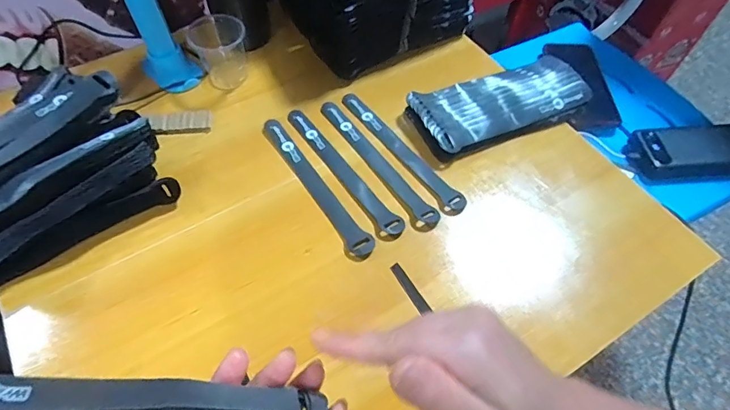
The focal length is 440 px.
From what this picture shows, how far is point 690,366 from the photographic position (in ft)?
3.12

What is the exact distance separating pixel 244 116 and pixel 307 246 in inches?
8.02

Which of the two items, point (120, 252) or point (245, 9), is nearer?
point (120, 252)

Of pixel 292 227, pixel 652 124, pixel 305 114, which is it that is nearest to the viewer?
pixel 292 227

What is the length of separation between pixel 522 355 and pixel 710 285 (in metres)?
1.13

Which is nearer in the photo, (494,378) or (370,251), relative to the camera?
(494,378)

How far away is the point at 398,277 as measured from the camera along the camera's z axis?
0.42 m

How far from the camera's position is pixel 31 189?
412 mm

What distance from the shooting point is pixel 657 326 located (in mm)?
976

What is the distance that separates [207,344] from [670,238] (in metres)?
0.47

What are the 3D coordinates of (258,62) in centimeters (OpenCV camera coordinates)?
(-14.5, -19.5, 60.7)

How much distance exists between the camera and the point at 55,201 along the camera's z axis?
16.73 inches

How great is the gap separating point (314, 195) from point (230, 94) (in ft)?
0.66

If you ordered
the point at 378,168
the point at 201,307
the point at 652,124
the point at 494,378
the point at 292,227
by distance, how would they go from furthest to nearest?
the point at 652,124 > the point at 378,168 > the point at 292,227 > the point at 201,307 > the point at 494,378

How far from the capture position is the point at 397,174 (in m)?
0.49

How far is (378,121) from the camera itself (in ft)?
1.75

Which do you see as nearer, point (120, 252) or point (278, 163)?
point (120, 252)

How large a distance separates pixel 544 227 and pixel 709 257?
0.571 ft

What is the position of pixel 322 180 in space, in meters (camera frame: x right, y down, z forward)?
(-0.046, -0.027, 0.482)

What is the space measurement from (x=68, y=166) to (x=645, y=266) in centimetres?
57.6

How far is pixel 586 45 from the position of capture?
31.17 inches

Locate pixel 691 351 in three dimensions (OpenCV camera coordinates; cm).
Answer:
(71.2, 32.1, 97.1)

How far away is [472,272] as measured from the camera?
0.42 meters
